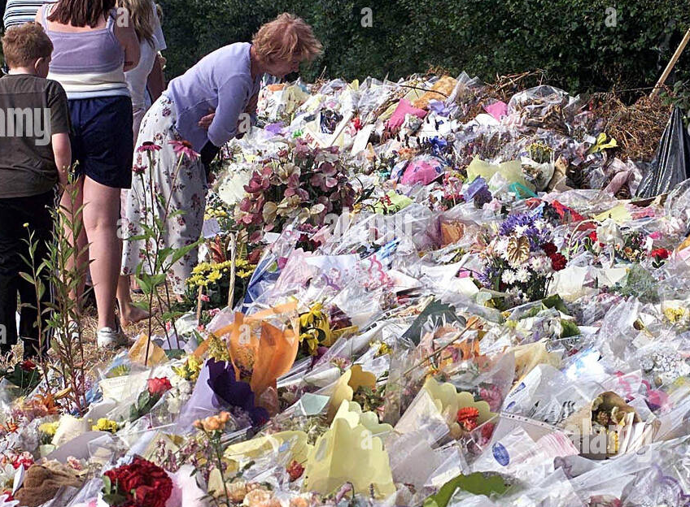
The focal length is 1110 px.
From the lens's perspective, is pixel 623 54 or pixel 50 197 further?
pixel 623 54

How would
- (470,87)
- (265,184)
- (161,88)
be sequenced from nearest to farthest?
(265,184)
(161,88)
(470,87)

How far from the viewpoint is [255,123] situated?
316 inches

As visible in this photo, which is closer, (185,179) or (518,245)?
(518,245)

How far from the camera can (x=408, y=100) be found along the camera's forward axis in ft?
28.4

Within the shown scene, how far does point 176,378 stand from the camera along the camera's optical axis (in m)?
2.95

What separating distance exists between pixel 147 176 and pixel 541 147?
9.10 feet

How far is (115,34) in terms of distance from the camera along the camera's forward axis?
16.2 feet

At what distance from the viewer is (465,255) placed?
14.5 ft

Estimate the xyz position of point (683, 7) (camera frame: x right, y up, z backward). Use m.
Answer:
(2.65, 1.93, -8.67)

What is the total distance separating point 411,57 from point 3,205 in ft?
41.8

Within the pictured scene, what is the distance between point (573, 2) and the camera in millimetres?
10371

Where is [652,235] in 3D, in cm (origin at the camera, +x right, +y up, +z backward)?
(146, 9, -525)

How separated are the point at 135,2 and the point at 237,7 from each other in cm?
2217

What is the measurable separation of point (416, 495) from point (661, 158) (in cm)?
511

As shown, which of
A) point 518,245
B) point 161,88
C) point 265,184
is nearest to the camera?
point 518,245

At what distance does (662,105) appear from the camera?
8.16 m

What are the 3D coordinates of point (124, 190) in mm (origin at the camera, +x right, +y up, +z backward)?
(-1068, 305, -5391)

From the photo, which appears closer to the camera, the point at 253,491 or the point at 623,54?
the point at 253,491

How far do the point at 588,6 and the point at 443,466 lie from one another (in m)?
8.58

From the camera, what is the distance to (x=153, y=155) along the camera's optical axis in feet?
16.6

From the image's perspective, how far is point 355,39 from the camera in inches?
773

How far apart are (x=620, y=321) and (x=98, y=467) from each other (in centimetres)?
186
